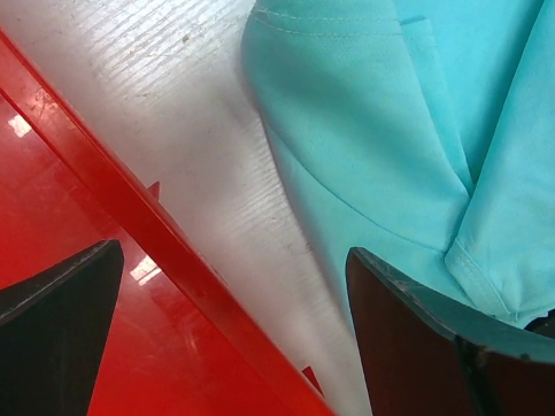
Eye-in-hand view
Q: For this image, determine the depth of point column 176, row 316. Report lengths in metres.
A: It's 0.258 metres away.
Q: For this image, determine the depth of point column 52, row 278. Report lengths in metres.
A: It's 0.105 metres away.
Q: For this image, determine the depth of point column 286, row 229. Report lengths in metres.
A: It's 0.256 metres away.
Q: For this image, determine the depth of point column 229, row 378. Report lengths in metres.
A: It's 0.277 metres away.
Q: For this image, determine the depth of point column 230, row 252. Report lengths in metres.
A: It's 0.254 metres away.
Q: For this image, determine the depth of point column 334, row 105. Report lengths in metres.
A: It's 0.208 metres away.
